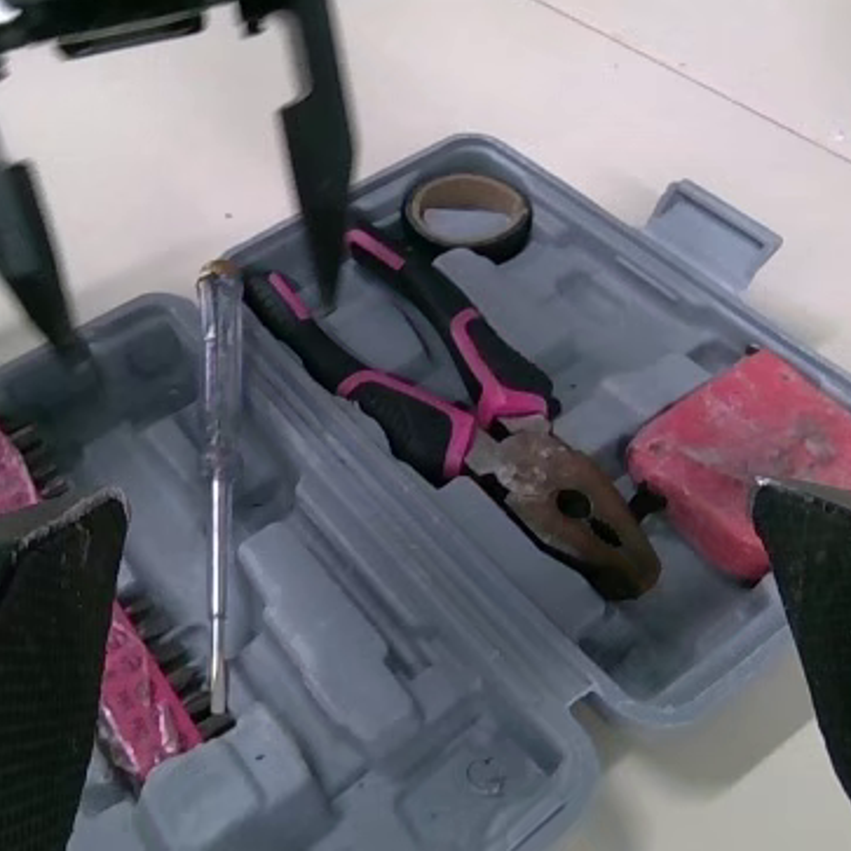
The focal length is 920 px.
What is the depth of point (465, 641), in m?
0.218
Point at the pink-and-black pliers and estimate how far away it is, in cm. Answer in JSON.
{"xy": [460, 406], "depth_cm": 26.3}
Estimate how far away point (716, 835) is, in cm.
19.5
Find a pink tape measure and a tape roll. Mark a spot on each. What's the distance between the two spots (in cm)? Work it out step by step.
Pink tape measure: pixel (756, 434), depth ≈ 23.7 cm
Tape roll: pixel (465, 216), depth ≈ 31.8 cm
Offset in the image plane ≈ 10.1 cm
Depth offset = 31.8 − 23.7 = 8.1 cm
Distance = √(offset in the image plane² + depth offset²) = √(10.1² + 8.1²) = 12.9 cm
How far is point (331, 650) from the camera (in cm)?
22.2
